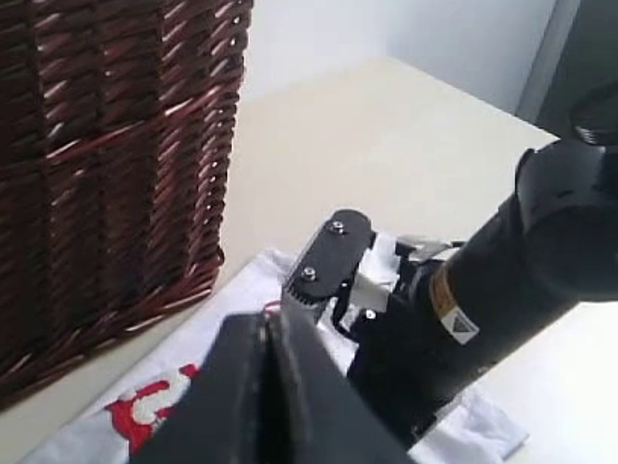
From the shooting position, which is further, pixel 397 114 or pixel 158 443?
pixel 397 114

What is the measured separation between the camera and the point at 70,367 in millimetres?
554

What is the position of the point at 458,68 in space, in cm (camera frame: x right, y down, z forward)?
(25.7, -28.2, 128.9)

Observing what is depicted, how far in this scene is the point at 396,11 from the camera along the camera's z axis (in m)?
1.063

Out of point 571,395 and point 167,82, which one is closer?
point 167,82

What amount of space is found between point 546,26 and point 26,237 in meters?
1.252

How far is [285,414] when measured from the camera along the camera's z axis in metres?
0.089

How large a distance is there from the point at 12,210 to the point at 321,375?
0.374 meters

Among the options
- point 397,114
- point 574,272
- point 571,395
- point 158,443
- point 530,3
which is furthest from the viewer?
point 530,3

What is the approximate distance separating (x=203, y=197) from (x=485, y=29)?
870 millimetres

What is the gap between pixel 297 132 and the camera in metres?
0.887

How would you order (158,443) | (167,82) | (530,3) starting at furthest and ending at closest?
(530,3) → (167,82) → (158,443)

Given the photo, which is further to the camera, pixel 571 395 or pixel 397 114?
pixel 397 114

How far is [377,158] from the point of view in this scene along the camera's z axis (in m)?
0.866

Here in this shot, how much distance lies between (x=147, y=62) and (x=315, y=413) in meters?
0.391

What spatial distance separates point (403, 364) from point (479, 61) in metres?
0.993

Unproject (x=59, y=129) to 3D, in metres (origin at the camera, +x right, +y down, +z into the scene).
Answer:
(-0.143, -0.058, 0.418)

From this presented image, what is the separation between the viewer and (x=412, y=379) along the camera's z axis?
447mm

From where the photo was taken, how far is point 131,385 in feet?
1.824

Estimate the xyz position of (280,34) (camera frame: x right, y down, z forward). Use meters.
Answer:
(-0.034, -0.245, 0.908)

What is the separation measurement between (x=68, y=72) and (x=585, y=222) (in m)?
0.275

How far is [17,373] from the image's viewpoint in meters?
0.510

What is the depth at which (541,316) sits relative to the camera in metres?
0.391
